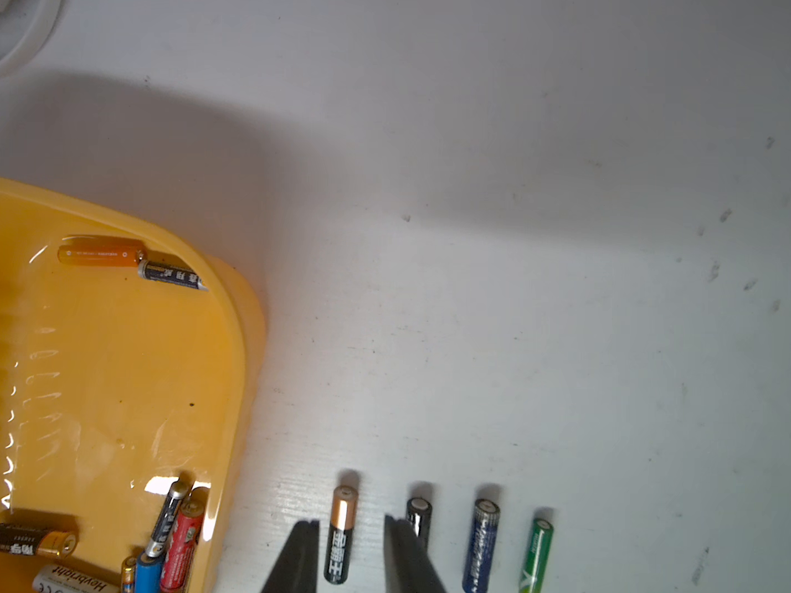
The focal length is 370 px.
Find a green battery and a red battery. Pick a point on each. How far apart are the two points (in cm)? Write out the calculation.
Green battery: pixel (532, 575), depth: about 20.0 cm
Red battery: pixel (189, 519), depth: about 20.7 cm
Offset in the image plane: about 18.9 cm
Depth offset = 20.7 - 20.0 = 0.7 cm
Total distance = sqrt(offset in the image plane^2 + depth offset^2) = sqrt(18.9^2 + 0.7^2) = 18.9 cm
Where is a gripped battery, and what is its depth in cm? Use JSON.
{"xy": [344, 499], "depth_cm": 19.9}
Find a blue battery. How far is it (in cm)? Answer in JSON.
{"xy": [148, 566], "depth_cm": 21.1}
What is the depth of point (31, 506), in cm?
22.4
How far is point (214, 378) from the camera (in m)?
0.206
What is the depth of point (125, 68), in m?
0.191
